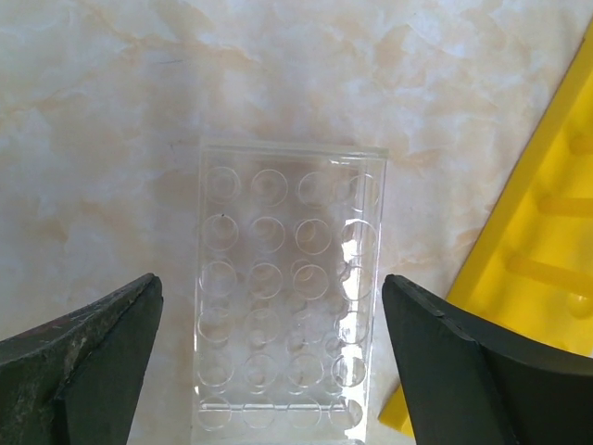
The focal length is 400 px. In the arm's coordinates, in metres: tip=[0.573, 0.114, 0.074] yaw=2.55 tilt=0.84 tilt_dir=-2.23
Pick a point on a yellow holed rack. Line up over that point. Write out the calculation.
Yellow holed rack: pixel (586, 206)
Where the gripper would land: (268, 264)
Gap right in the picture ≈ 0.132 m
Gap up in the picture ≈ 0.028 m
Picture right, in the arm's axes = (cos(yaw), sin(yaw)) = (cos(2.55), sin(2.55)) = (-0.830, 0.558)
Picture up, in the arm's axes = (-sin(yaw), cos(yaw)) = (-0.558, -0.830)
Move = gap right × picture right + gap up × picture up = 0.132 × (-0.830, 0.558) + 0.028 × (-0.558, -0.830) = (-0.125, 0.050) m
New position = tip + move = (0.573, 0.114) + (-0.125, 0.050) = (0.448, 0.164) m
Distance to move = √((-0.125)² + 0.050²) = 0.135 m
Lined up before the move (within 0.02 m)? 0.135 ≥ 0.02, so no
